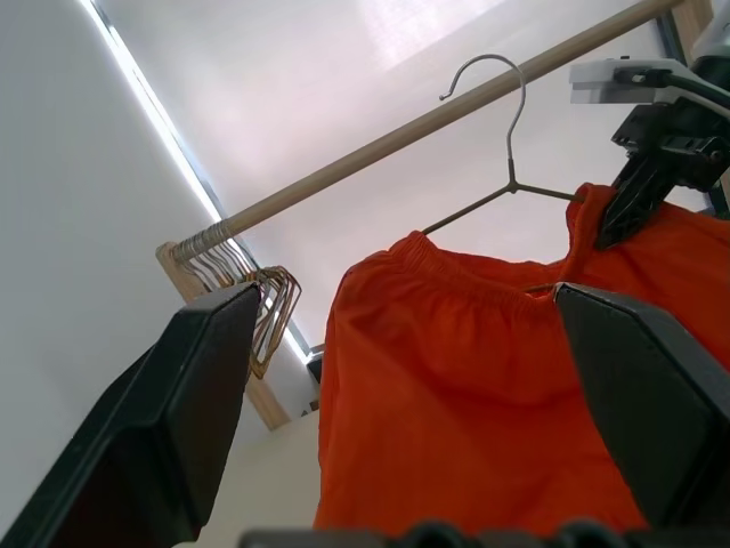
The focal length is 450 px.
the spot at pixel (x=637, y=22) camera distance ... 530 mm.
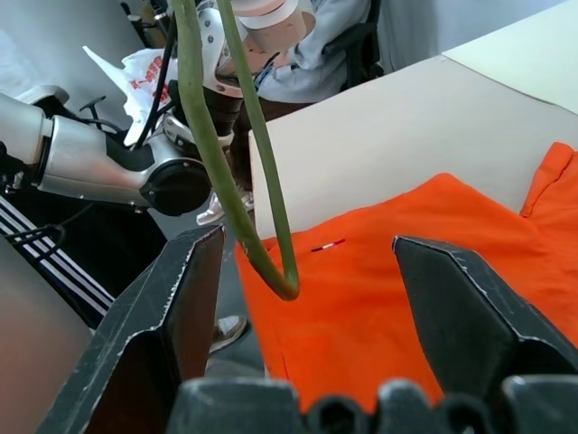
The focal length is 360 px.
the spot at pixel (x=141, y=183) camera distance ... 328 mm.
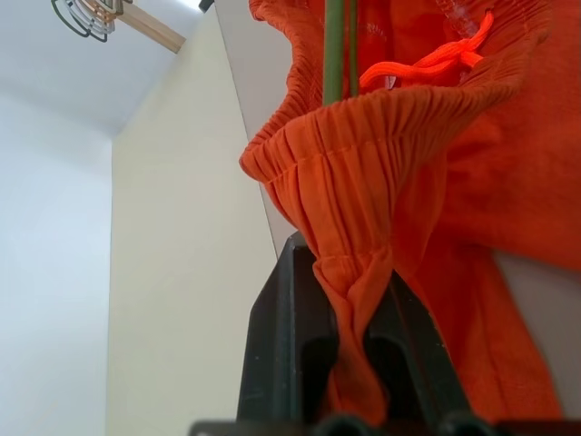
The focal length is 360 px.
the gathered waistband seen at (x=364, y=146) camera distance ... 60 mm.
